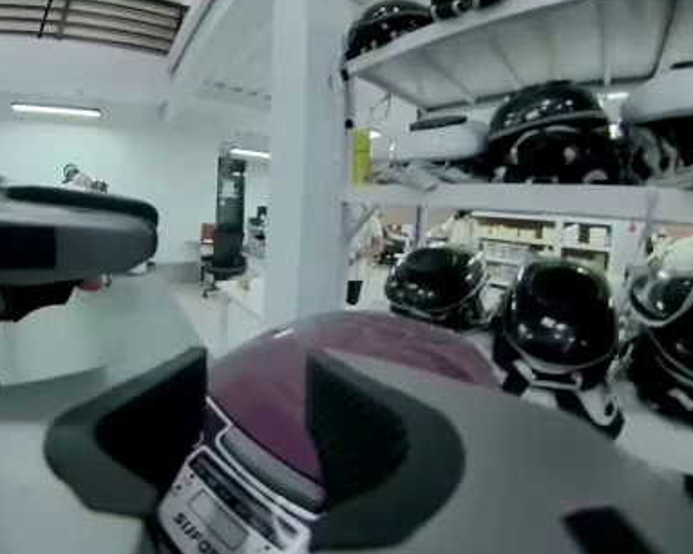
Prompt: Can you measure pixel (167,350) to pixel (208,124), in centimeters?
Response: 353.8 cm

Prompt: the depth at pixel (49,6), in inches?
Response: 30.5 in

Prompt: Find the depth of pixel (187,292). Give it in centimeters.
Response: 351.9 cm

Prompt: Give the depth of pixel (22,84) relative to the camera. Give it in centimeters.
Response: 112.4 cm

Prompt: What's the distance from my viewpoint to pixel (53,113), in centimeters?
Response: 177.3 cm

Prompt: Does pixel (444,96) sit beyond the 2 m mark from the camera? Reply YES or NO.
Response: NO

